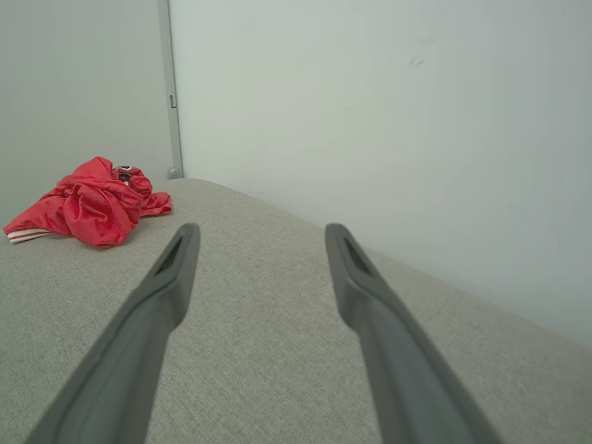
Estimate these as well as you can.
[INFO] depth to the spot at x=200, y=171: 0.949 m
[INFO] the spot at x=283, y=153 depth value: 0.731 m
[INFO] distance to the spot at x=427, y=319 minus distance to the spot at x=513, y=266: -0.175 m
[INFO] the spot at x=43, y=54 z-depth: 0.607 m
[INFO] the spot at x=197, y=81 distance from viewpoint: 0.832 m
